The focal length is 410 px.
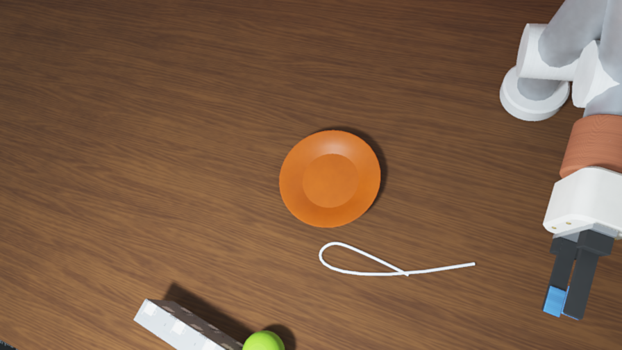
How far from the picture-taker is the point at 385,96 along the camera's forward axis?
2.610ft

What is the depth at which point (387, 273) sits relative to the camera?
681mm

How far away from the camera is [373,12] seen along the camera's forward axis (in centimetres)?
86.7

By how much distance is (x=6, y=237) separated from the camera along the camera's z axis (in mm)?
880

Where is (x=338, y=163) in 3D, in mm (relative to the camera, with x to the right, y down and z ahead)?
(51, -21, 766)

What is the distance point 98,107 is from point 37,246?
32.4 cm

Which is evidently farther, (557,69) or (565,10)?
(557,69)

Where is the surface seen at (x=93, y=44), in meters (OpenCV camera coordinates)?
(-0.536, -0.323, 1.019)

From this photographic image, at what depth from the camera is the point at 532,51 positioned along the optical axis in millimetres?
591

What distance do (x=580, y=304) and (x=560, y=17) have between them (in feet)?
1.062

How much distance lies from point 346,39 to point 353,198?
34.6cm

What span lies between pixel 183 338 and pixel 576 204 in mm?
557

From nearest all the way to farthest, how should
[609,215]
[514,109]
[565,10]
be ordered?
[609,215]
[565,10]
[514,109]

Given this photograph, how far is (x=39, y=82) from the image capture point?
101.5 cm

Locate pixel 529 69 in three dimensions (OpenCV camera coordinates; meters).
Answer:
(0.321, -0.155, 0.608)

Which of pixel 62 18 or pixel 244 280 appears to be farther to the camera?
pixel 62 18

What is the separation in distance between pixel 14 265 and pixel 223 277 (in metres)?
0.466

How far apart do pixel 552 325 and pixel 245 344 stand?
18.18 inches

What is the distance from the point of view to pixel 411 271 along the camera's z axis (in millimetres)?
674

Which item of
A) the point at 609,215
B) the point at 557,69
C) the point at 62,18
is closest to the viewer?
the point at 609,215

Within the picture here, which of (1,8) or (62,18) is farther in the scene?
(1,8)

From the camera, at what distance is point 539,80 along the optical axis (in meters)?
0.641

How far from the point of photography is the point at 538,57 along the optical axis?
592mm
